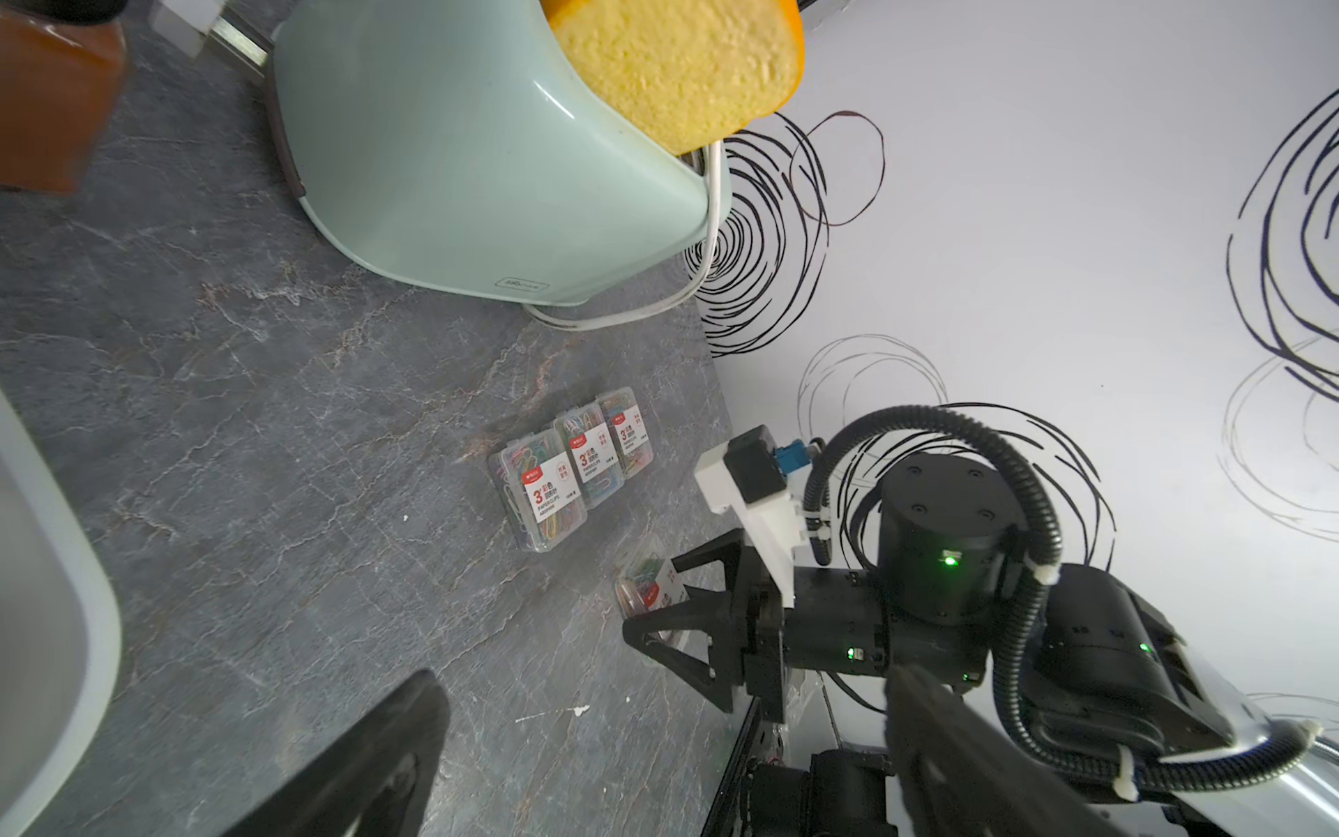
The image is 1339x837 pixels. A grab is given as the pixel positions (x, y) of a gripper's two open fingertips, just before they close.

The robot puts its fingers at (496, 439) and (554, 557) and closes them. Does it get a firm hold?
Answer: No

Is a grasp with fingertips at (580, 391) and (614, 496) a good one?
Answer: Yes

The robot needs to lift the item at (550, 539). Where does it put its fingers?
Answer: [[556, 401], [599, 510]]

